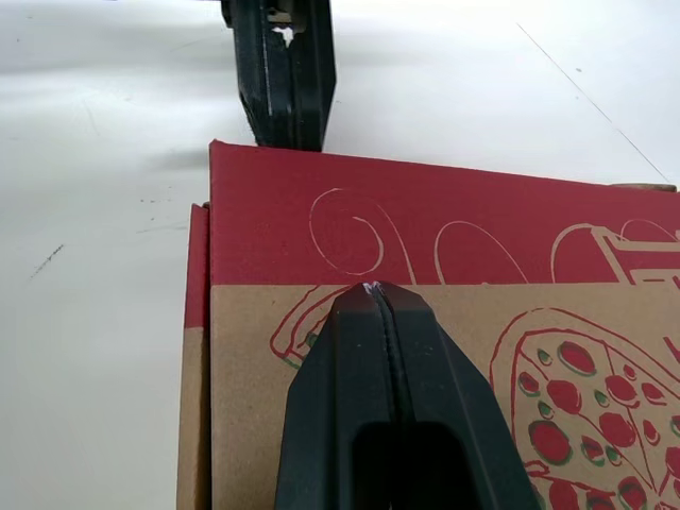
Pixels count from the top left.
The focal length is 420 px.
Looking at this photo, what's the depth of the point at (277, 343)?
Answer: About 9.1 cm from the camera.
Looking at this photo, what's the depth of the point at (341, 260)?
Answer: About 10.9 cm from the camera.
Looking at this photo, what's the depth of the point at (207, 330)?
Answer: About 9.3 cm from the camera.
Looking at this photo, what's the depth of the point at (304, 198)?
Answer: About 11.6 cm from the camera.
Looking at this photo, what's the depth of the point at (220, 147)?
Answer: About 11.6 cm from the camera.
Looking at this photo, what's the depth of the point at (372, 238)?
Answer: About 11.6 cm from the camera.
